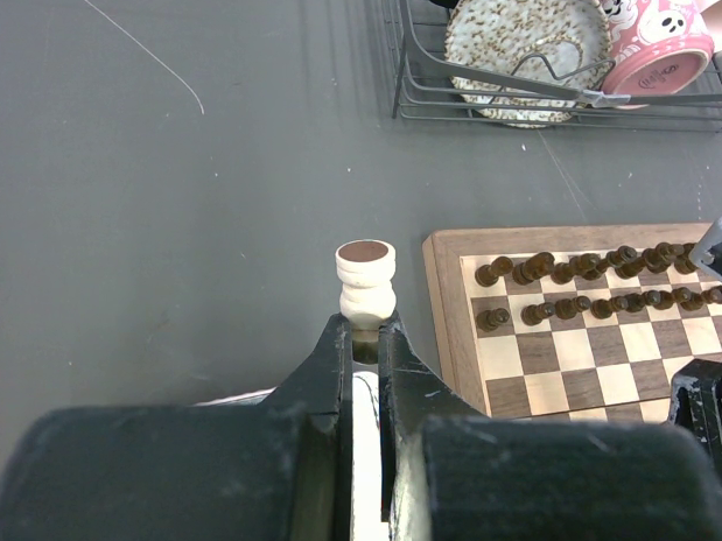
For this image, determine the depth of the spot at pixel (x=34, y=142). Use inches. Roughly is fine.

13

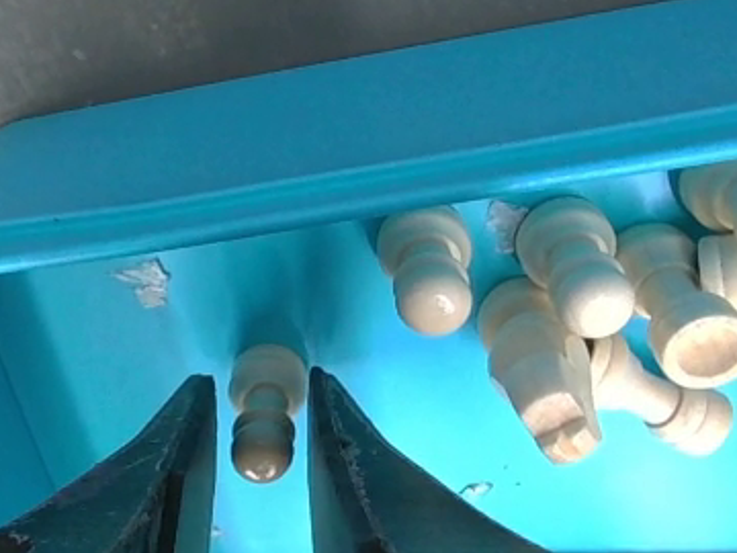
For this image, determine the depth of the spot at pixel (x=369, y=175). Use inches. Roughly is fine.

3

